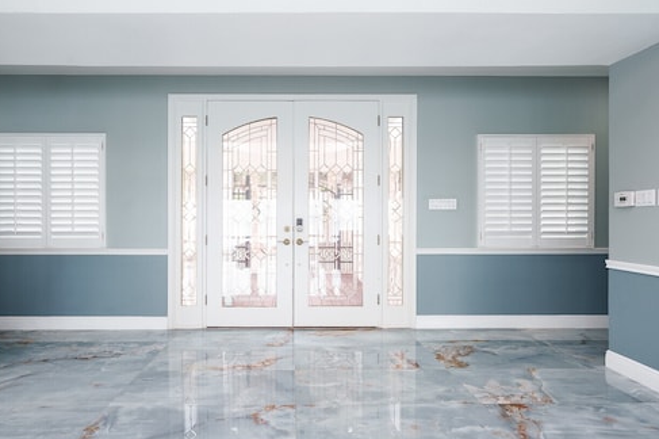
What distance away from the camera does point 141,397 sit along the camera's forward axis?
3368mm

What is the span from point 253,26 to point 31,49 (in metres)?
1.60

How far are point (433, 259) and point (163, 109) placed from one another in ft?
10.1

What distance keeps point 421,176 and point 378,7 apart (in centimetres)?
248

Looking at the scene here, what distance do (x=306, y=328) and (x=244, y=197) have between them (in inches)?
56.8

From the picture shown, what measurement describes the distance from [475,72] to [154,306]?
3.86 metres

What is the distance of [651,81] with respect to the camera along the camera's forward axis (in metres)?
3.80

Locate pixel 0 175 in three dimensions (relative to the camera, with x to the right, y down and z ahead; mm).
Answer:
(-3218, -431, 5121)

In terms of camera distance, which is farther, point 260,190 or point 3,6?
point 260,190

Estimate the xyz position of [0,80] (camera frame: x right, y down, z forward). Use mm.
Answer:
(-3241, -1368, 5159)

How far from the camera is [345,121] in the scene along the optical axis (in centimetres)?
542

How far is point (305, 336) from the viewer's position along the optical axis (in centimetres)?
506

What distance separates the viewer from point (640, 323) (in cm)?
391

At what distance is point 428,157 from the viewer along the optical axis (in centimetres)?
548

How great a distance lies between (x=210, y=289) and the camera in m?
5.35

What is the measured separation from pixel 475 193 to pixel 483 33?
2.19 meters

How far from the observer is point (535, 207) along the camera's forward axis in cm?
552

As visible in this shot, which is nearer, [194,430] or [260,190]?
[194,430]

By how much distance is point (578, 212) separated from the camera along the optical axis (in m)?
5.55

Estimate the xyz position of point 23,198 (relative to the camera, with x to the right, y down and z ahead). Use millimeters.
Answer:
(-3000, -206, 5147)

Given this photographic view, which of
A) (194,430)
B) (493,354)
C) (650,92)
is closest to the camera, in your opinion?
(194,430)

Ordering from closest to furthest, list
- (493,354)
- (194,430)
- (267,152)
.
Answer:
(194,430)
(493,354)
(267,152)

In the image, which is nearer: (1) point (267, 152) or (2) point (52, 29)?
(2) point (52, 29)
